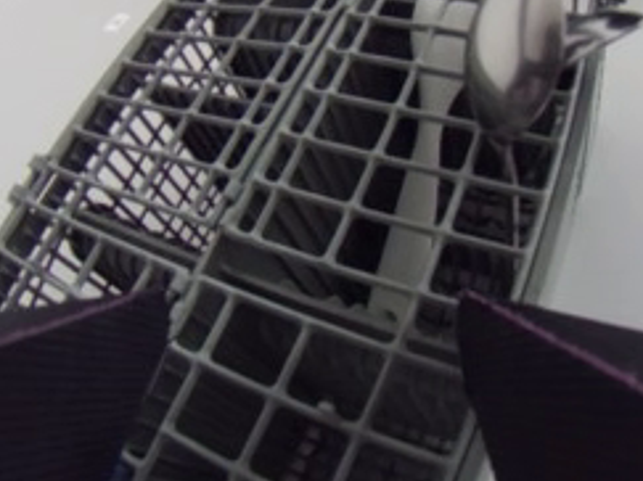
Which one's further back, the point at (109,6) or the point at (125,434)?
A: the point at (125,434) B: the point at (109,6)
B

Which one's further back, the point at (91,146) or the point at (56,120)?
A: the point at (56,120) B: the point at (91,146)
A

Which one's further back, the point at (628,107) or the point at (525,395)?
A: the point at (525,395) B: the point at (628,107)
B

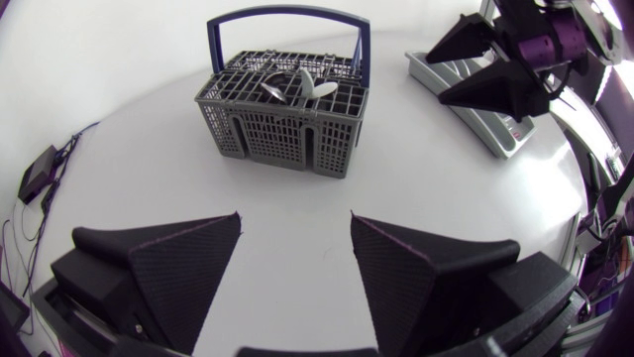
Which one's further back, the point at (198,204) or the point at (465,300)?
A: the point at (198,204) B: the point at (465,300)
A

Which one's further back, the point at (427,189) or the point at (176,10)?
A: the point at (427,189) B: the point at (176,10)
B

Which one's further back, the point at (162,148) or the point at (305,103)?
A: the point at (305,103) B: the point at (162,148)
B

